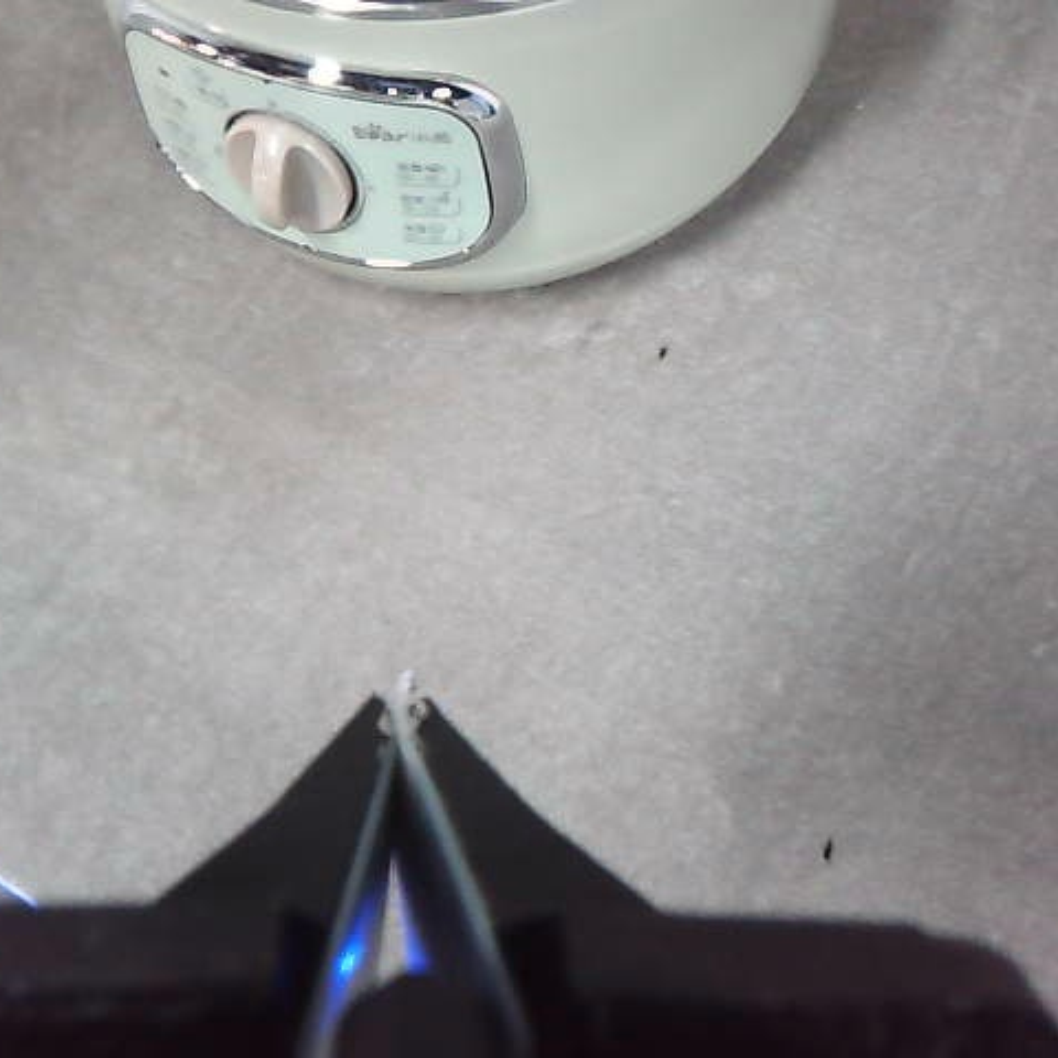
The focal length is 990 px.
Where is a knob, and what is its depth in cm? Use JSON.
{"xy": [294, 175], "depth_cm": 27.3}
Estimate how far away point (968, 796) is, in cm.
28.7
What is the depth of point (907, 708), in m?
0.297
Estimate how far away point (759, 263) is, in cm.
35.2
